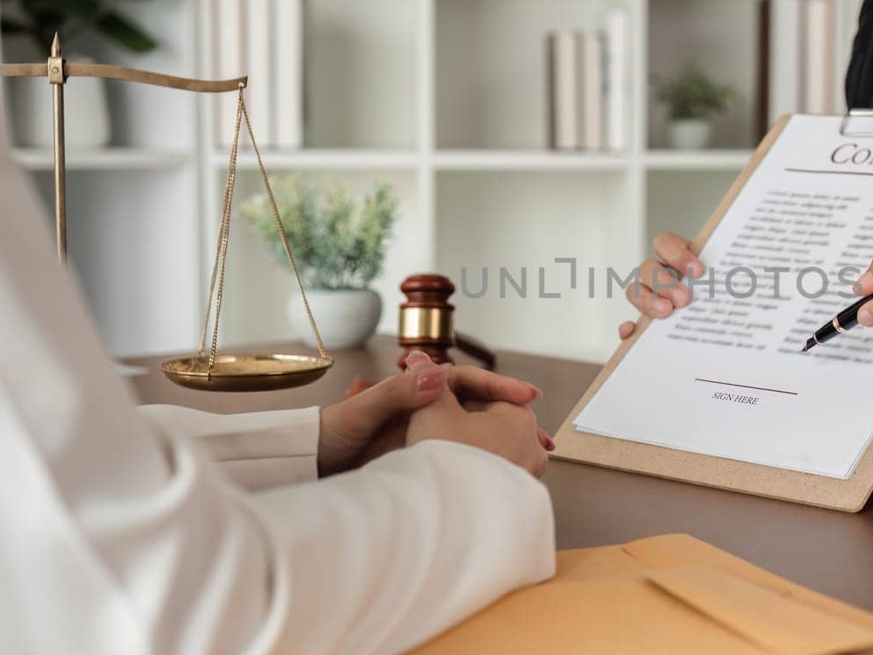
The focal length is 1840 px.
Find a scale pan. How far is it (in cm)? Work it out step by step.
Position in the image: (247, 371)
Edges: (165, 373), (332, 365)
Span in the image = √((332 − 165)² + (373 − 365)²) = 167 px
True span ≈ 10.5 cm
Depth = focal length × true span / span in the image = 1840 × 10.5 / 167 = 115.7 cm
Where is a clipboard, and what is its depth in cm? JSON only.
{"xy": [774, 475], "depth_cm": 106.9}
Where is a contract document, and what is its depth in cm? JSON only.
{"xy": [801, 287], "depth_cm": 118.4}
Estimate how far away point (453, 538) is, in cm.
84.5
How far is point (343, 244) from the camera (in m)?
1.67
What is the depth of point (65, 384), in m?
0.71
